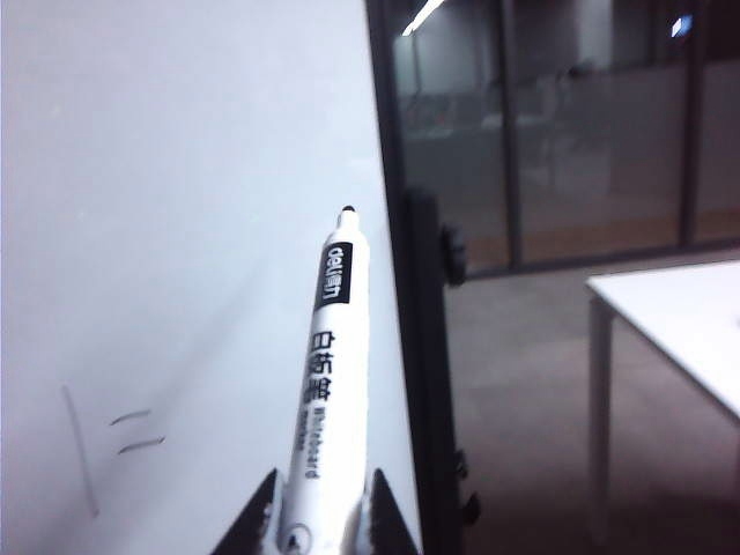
### From the camera, how far is the spot at pixel column 567, row 421?
6.4ft

### Verify: the spot at pixel column 100, row 236 has smaller depth from the camera than the spot at pixel column 703, row 106.
yes

### How far away from the viewer does the spot at pixel column 606, row 252 sit?
10.8ft

### Looking at this photo, what's the depth of the spot at pixel column 475, row 320?
9.4ft

### Guess how far the spot at pixel column 512, row 214 is from the lens.
10.6ft

### How far from the camera would you say the spot at pixel column 563, row 96 is?
9.7ft

### Estimate the real-world distance between the spot at pixel column 703, row 106 and the spot at pixel column 606, row 252.
3.1ft

